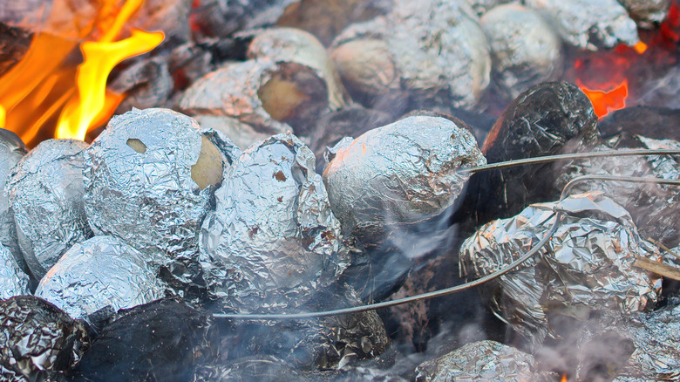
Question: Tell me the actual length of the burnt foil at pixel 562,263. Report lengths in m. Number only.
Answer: 0.100

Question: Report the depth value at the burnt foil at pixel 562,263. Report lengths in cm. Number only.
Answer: 26.1

